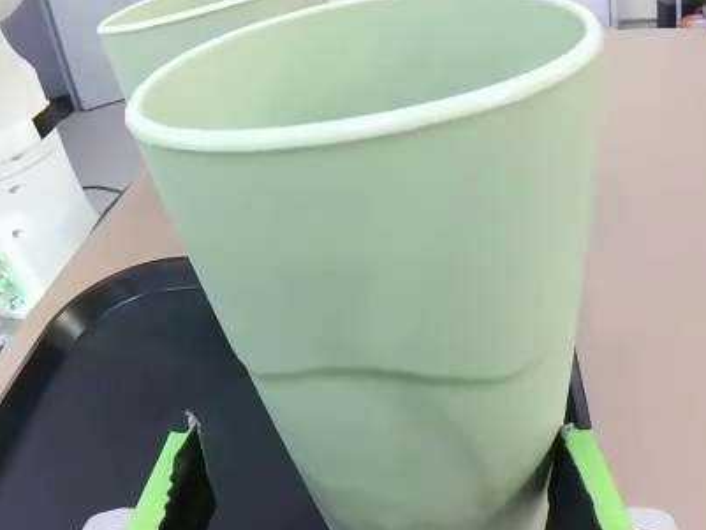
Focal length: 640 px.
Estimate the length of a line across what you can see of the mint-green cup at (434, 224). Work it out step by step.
True size ~ 10.6 cm
Edge pixels: (330, 6), (548, 464)
Size in pixels = sqrt((548 - 330)**2 + (464 - 6)**2) = 507 px
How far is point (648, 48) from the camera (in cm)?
58.5
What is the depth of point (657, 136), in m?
0.413
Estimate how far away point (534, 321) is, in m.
0.093
